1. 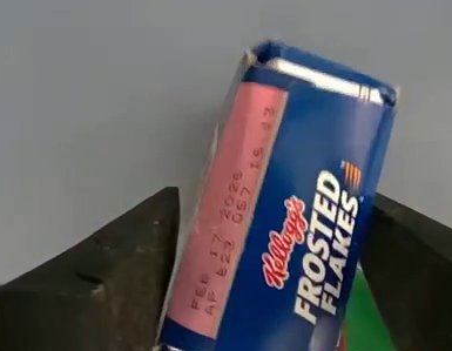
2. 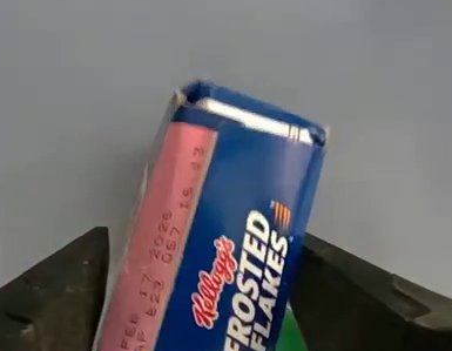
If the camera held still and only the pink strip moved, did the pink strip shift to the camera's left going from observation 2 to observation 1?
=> no
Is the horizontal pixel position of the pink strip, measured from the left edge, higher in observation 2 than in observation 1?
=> no
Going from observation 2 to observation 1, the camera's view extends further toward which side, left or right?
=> left
